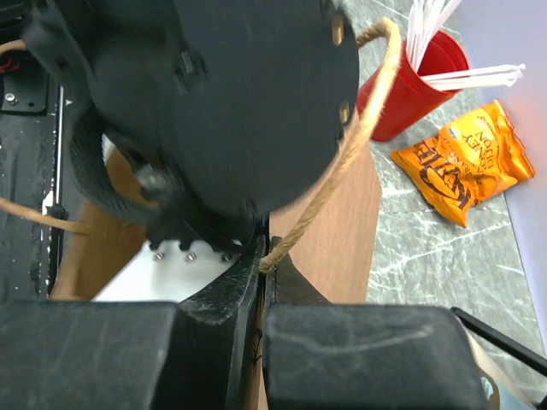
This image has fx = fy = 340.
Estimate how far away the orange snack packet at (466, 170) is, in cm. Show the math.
True size ≈ 14.8 cm
Endpoints: (444, 127), (483, 201)
Size in the image = √((483 - 444)² + (201 - 127)²) = 84 px
Depth = focal length · true size / size in the image = 340 · 14.8 / 84 = 59.9 cm
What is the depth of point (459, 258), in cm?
56.7
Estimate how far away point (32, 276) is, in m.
0.383
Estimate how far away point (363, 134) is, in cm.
9.2
